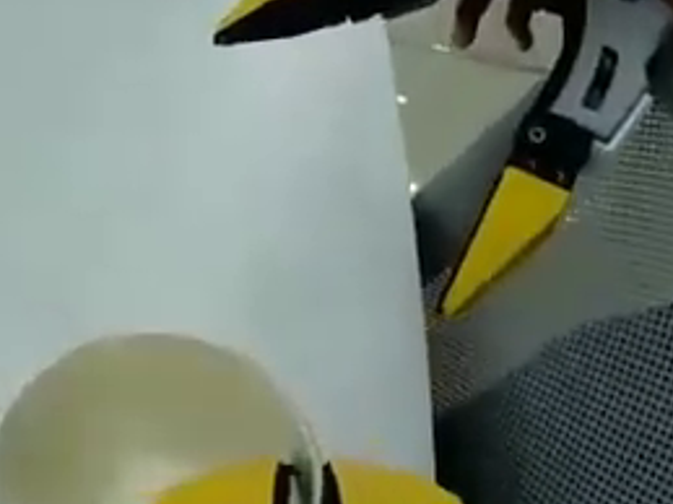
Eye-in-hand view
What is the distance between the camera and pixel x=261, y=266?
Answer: Approx. 11 inches
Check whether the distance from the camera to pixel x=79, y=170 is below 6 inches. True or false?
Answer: False
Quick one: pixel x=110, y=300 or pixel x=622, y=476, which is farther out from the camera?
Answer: Pixel x=110, y=300
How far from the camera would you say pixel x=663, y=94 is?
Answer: Approx. 8 inches
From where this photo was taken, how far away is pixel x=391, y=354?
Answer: Approx. 10 inches
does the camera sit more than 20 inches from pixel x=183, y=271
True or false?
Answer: False
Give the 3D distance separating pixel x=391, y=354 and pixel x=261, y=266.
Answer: Approx. 3 inches
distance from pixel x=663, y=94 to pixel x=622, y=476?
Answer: Approx. 7 inches
